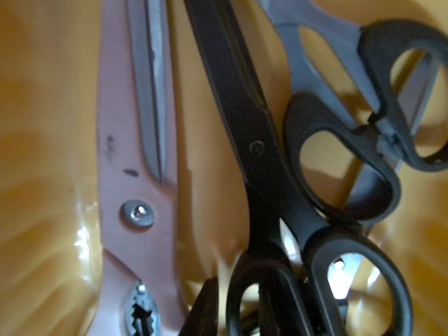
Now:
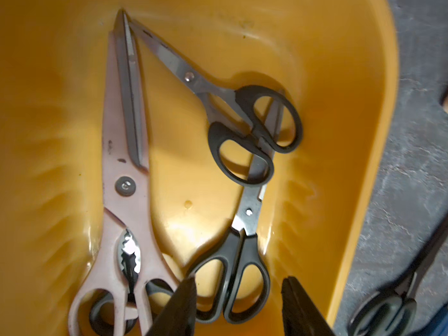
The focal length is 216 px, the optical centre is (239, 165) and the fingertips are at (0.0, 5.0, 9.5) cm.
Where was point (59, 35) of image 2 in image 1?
out of view
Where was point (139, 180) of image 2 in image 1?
[159, 206]
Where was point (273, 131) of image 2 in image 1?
[410, 122]
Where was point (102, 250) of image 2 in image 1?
[102, 309]
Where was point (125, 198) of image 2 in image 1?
[136, 235]
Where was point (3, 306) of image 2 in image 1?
out of view
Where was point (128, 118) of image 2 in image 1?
[142, 95]
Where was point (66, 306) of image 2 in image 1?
out of view
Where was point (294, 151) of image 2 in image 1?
out of view
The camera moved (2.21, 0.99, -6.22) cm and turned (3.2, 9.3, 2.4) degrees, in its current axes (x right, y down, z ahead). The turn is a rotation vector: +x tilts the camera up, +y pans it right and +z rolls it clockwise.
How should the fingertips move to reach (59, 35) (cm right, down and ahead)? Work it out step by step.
Same point in image 1: out of view, so can't triangulate
Depth by eye ≈ 10.3 cm
Right of the camera ≈ -8.6 cm
Down from the camera ≈ -5.8 cm
From the fingertips = (right, down, depth) − fingertips = (-8.6, -5.8, 10.3) − (0.0, 5.0, 9.5) = (-8.6, -10.8, 0.8) cm
Between the fingers? no
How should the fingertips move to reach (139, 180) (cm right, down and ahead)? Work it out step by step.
Same point in image 1: (159, 206)
Lens distortion: small
Corrected for the turn = (159, 206) rotated by (-3.2, -9.3, -2.4) degrees = (117, 227)
Disparity in y = 227 − 180 = 47 px
Pixels from centre = 227 − 165 = 62 px
Depth = (focal length × move down − pixels from centre × move ahead) / disparity = (216 × 0.99 − 62 × (-6.22)) / 47 = (213.84 − (-385.64)) / 47 = 599.48 / 47 = 12.8 cm
Right of the camera = (x − centre x) × depth / focal length = (139 − 239) × 12.8 / 216 = -5.9 cm
Down from the camera = (y − centre y) × depth / focal length = (180 − 165) × 12.8 / 216 = 0.9 cm
From the fingertips = (right, down, depth) − fingertips = (-5.9, 0.9, 12.8) − (0.0, 5.0, 9.5) = (-5.9, -4.1, 3.3) cm
Between the fingers? no
